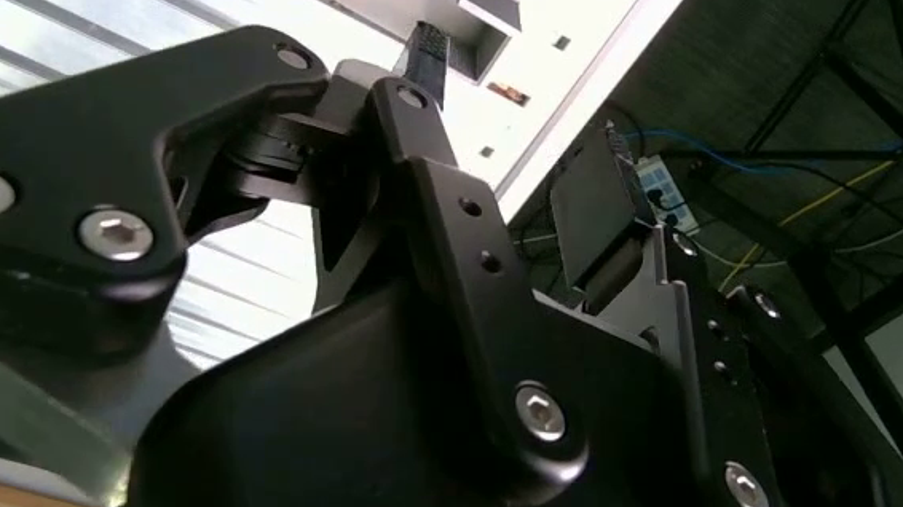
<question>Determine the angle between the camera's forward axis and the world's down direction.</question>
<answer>43°</answer>
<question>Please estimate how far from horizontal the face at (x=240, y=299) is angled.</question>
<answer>2°</answer>
